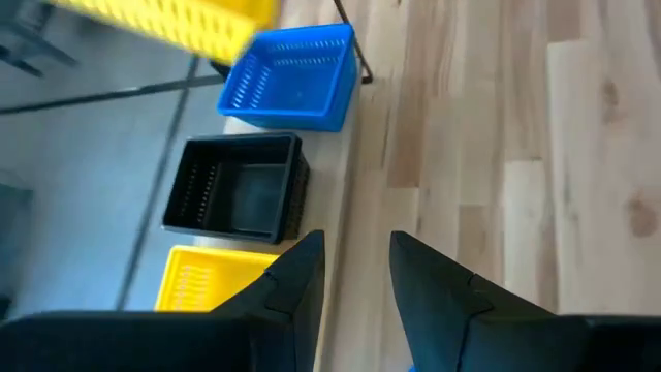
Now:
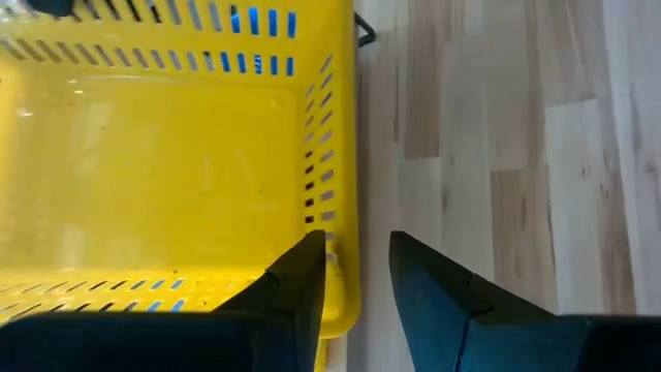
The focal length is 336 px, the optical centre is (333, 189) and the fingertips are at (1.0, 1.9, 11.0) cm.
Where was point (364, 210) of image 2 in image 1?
[344, 226]
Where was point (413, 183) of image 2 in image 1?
[393, 207]
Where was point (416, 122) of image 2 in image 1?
[401, 156]
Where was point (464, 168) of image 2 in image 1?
[437, 200]
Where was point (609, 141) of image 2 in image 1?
[548, 193]
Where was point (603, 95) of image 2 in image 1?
[546, 159]
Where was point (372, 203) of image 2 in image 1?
[353, 220]
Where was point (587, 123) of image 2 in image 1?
[534, 178]
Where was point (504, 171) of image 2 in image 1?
[470, 205]
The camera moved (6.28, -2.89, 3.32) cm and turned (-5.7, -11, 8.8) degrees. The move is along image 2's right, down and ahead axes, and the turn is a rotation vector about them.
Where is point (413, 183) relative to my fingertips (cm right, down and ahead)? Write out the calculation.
Same point in image 1: (393, 207)
Lens distortion: small
Corrected for the turn = (393, 207) rotated by (5.7, 11, -8.8) degrees = (462, 159)
Parallax in x = 462 - 413 = 49 px
Pixels from centre = 462 - 333 = 129 px
Depth = (focal length * move right - pixels from centre * move ahead) / parallax = (336 * 6.28 - 129 * 3.32) / 49 = (2110.08 - 428.28) / 49 = 1681.8 / 49 = 34.3 cm
Right of the camera = (x - centre x) * depth / focal length = (413 - 333) * 34.3 / 336 = 8.2 cm
Down from the camera = (y - centre y) * depth / focal length = (183 - 189) * 34.3 / 336 = -0.6 cm
From the fingertips = (right, down, depth) - fingertips = (8.2, -0.6, 34.3) - (1.0, 1.9, 11.0) = (7.2, -2.5, 23.3) cm
Between the fingers? no
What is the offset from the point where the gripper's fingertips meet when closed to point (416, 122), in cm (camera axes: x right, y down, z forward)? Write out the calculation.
Same point in image 1: (401, 156)
Lens distortion: small
Corrected for the turn = (401, 156) rotated by (5.7, 11, -8.8) degrees = (464, 103)
Parallax in x = 464 - 416 = 48 px
Pixels from centre = 464 - 333 = 131 px
Depth = (focal length * move right - pixels from centre * move ahead) / parallax = (336 * 6.28 - 131 * 3.32) / 48 = (2110.08 - 434.92) / 48 = 1675.16 / 48 = 34.9 cm
Right of the camera = (x - centre x) * depth / focal length = (416 - 333) * 34.9 / 336 = 8.6 cm
Down from the camera = (y - centre y) * depth / focal length = (122 - 189) * 34.9 / 336 = -7.0 cm
From the fingertips = (right, down, depth) - fingertips = (8.6, -7.0, 34.9) - (1.0, 1.9, 11.0) = (7.6, -8.9, 23.9) cm
Between the fingers? no
